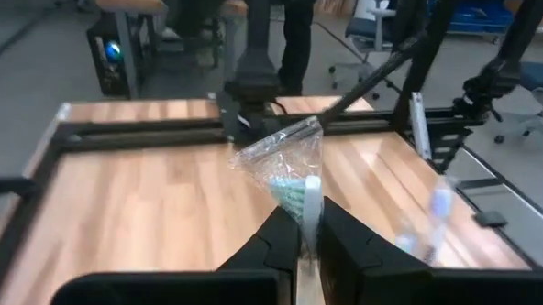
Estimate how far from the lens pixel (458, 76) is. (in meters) About 3.443 m
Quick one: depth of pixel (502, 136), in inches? About 94.1 in
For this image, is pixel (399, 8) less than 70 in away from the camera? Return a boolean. False
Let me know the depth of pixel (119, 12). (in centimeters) About 154.5 cm
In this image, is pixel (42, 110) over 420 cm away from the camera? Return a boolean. False
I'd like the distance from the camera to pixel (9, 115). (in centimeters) About 202.8 cm
